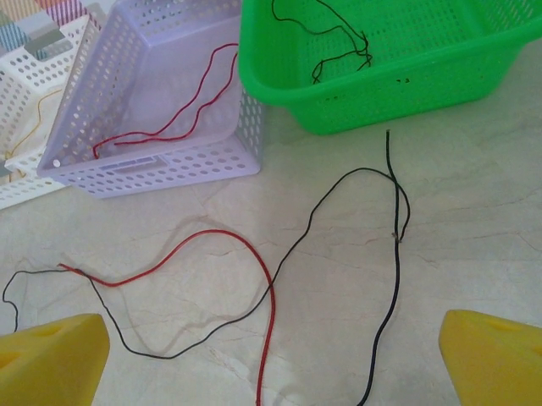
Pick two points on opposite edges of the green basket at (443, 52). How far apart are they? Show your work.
Real size: about 22.1 cm
Edges: (240, 67), (509, 67)
Size in pixels = 509 - 240 = 269 px
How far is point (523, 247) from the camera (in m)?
0.24
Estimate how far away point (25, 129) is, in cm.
58.6
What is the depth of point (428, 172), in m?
0.30
